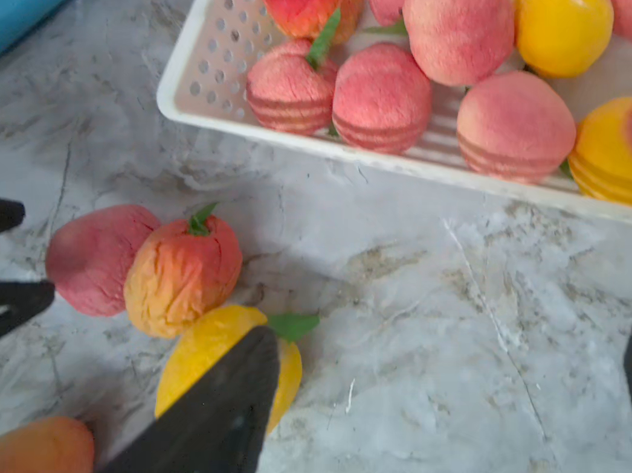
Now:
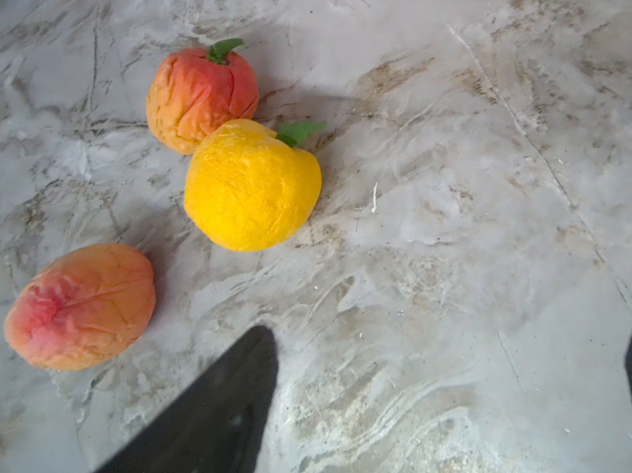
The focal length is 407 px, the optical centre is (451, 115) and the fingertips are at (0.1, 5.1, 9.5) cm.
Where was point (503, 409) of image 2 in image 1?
out of view
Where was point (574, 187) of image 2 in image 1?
[549, 417]
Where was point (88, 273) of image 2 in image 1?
out of view
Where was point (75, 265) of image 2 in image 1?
[11, 465]
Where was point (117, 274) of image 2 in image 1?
[56, 469]
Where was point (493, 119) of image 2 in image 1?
[477, 329]
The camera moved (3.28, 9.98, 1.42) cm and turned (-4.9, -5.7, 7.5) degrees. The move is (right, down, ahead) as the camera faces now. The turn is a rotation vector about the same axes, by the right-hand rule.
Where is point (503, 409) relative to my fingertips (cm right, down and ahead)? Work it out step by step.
In image 1: out of view, so can't triangulate
Depth by eye ≈ 22.3 cm
Right of the camera ≈ 2.8 cm
Down from the camera ≈ 15.1 cm
Offset = (right, down, depth) - fingertips = (2.8, 15.1, 22.3) - (0.1, 5.1, 9.5) = (2.7, 10.0, 12.8) cm
Would closing now pinch that exact spot? no
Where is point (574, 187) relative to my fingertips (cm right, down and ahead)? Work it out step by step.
In image 1: (549, 417)
Lens distortion: small, but non-square pixels can throw off triangulation
Depth by eye ≈ 23.9 cm
Right of the camera ≈ 7.2 cm
Down from the camera ≈ 4.0 cm
Offset = (right, down, depth) - fingertips = (7.2, 4.0, 23.9) - (0.1, 5.1, 9.5) = (7.1, -1.1, 14.4) cm
Would closing now pinch that exact spot? no
